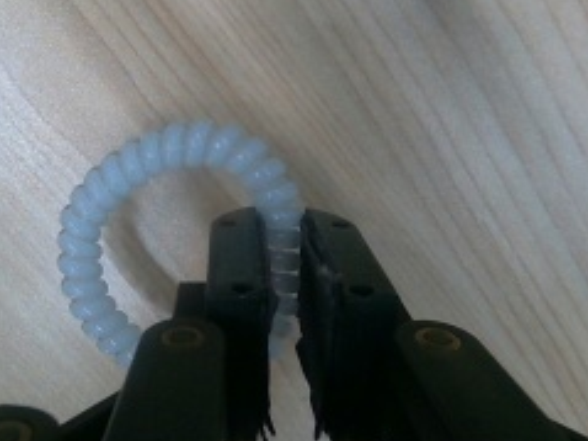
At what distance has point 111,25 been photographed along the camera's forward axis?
0.393ft

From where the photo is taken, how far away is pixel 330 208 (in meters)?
0.135

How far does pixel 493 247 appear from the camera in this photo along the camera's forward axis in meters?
0.144

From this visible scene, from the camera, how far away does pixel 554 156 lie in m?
0.142

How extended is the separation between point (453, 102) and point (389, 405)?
0.277 ft

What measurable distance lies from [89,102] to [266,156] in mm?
53

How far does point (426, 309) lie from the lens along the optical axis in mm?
144

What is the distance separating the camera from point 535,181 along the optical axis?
143 millimetres

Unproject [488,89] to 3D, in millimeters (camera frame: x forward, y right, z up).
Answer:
(137, 46, 31)

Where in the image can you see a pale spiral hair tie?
[180, 232]

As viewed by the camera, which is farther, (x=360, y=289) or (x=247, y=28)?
(x=247, y=28)

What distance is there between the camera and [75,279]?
0.315ft

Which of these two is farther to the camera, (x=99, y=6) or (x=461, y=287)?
(x=461, y=287)

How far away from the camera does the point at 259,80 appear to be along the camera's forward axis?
127 millimetres

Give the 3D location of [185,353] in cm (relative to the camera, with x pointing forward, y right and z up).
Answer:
(6.8, -1.4, -1.7)

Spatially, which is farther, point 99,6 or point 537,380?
point 537,380

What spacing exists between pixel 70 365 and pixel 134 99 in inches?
2.73

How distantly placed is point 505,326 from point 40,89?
132 millimetres
